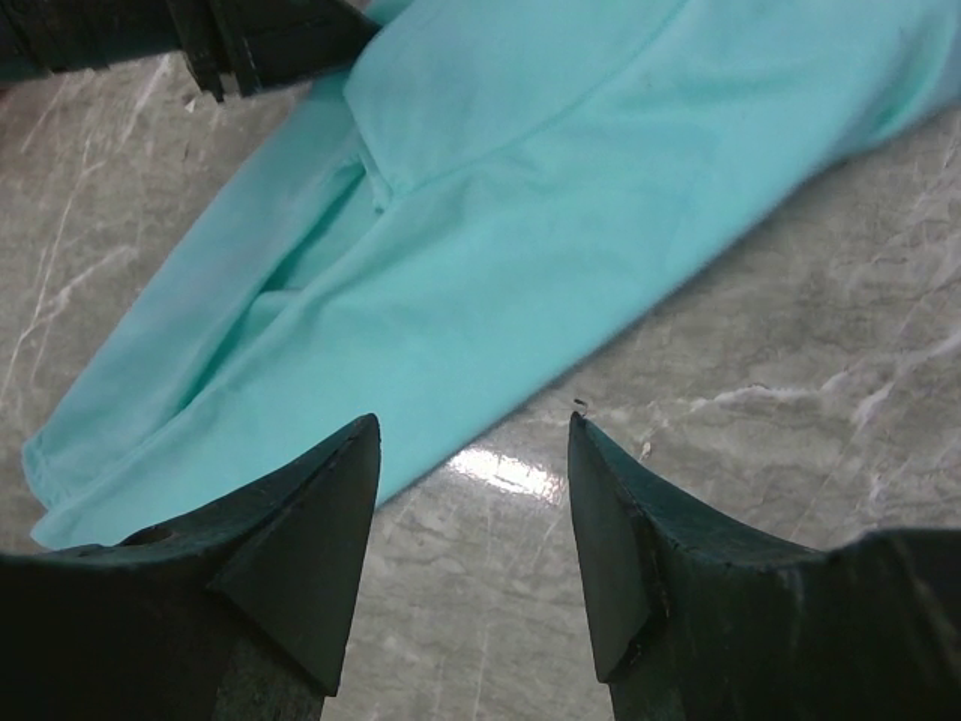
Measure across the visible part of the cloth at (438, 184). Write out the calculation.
True size: about 19.0 cm
Opposite edges: (355, 66), (567, 367)
Size in pixels = sqrt((567 - 355)^2 + (367 - 66)^2) = 368 px
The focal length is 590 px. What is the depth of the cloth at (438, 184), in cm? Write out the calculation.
Distance = focal length * true size / size in pixels = 590 * 19.0 / 368 = 30.5 cm
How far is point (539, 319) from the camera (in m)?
0.278
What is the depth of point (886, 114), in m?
0.218
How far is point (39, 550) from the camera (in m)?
0.467
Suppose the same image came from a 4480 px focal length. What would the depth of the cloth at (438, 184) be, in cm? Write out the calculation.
Distance = focal length * true size / size in pixels = 4480 * 19.0 / 368 = 231.3 cm
